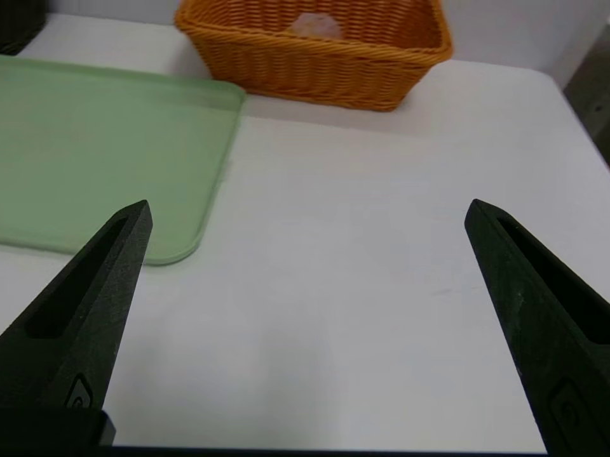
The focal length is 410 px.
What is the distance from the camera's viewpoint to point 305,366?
0.275 metres

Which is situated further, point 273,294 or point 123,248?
point 273,294

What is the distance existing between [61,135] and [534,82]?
1.957ft

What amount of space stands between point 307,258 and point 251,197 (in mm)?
82

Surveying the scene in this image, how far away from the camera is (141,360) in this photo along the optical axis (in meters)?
0.262

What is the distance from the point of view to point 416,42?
0.509 metres

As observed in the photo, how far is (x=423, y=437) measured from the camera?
25.6 centimetres

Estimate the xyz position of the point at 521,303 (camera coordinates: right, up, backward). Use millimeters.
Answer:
(47, -16, -94)

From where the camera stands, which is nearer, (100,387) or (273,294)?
(100,387)

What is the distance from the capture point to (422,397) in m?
0.273

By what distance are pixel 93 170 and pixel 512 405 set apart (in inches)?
15.20

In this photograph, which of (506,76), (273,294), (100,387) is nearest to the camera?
(100,387)

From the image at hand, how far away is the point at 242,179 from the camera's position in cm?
39.0

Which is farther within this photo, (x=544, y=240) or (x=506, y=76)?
(x=506, y=76)

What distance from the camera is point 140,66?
0.502m

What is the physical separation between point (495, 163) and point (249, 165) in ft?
0.857

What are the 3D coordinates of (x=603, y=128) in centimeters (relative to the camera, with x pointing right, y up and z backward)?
(62.9, 21.2, -92.3)

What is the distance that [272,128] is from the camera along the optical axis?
0.448 meters

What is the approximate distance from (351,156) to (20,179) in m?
0.316

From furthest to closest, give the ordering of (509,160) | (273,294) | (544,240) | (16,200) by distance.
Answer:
(509,160), (544,240), (16,200), (273,294)

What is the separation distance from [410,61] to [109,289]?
40.1 centimetres

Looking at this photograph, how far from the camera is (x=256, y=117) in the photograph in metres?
0.457

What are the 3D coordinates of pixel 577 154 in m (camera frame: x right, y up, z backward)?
(0.302, 0.082, -0.482)
